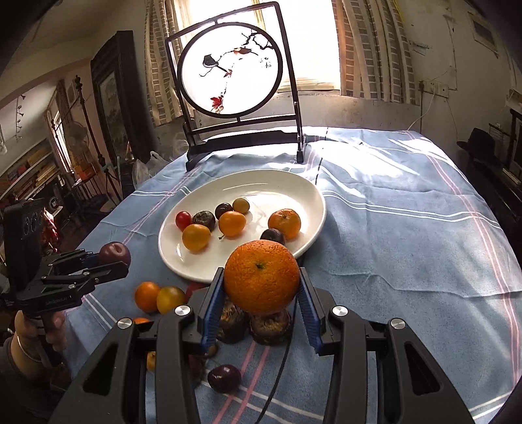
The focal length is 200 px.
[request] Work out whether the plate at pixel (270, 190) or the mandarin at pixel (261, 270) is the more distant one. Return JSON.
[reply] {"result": "plate"}
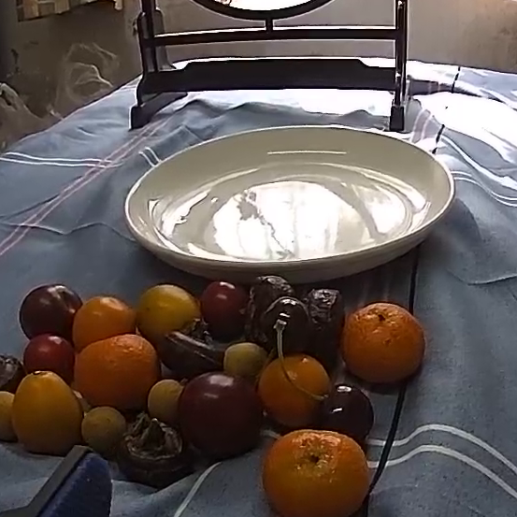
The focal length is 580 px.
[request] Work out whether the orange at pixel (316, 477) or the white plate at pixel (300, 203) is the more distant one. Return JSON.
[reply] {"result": "white plate"}
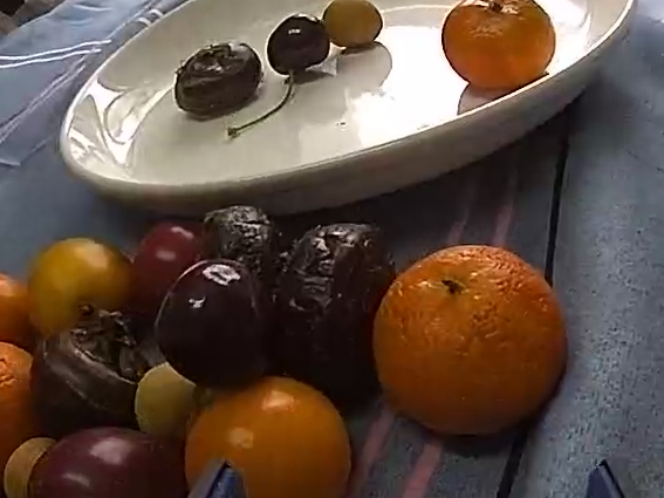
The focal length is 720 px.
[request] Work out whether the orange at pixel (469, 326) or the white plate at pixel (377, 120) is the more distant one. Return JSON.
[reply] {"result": "white plate"}
